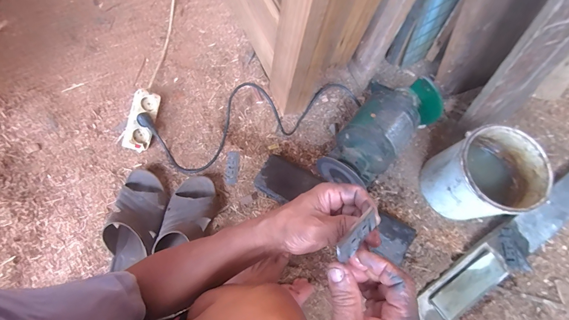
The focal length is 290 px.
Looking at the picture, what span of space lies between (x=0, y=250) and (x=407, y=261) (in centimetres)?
95.0

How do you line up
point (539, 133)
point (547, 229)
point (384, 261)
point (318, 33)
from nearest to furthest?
point (384, 261), point (318, 33), point (547, 229), point (539, 133)

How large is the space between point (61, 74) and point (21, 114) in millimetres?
168

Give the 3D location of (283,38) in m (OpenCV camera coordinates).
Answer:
(-0.003, -0.262, 0.625)

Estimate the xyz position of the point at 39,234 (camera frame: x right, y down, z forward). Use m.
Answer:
(-0.592, 0.180, 0.699)

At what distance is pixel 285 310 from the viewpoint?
27.5 cm

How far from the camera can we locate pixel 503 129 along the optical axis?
606mm

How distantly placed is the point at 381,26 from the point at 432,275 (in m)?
0.592

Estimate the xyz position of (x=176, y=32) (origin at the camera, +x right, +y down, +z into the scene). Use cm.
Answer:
(-34.0, -40.2, 91.2)

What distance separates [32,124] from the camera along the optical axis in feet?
2.510

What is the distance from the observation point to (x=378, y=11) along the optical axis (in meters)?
0.686

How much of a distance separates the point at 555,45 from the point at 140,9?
110.7 centimetres

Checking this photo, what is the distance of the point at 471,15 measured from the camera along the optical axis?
634 millimetres

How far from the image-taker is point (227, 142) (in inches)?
30.33

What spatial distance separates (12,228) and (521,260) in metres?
1.175

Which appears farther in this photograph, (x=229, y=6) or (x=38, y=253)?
(x=229, y=6)

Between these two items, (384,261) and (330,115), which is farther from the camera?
(330,115)

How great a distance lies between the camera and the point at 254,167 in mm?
742

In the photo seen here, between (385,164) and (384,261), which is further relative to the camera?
(385,164)

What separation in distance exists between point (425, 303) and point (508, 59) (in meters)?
0.531

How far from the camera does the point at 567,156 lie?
0.760 metres

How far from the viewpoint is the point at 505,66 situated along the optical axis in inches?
23.36

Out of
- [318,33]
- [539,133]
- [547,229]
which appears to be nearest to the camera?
[318,33]
